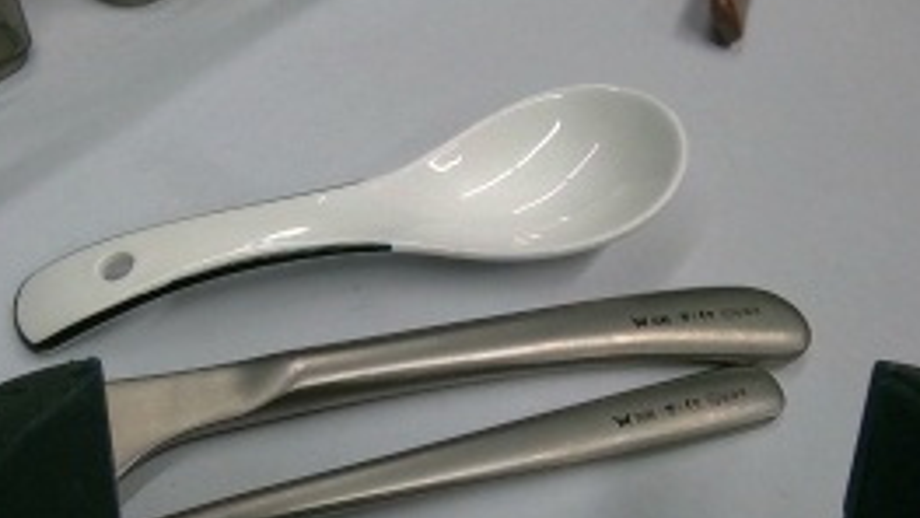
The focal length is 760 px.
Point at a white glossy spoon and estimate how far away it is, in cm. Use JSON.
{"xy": [557, 169], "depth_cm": 16.3}
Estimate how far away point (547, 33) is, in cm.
21.3
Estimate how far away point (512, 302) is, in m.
0.156
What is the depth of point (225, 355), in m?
0.140
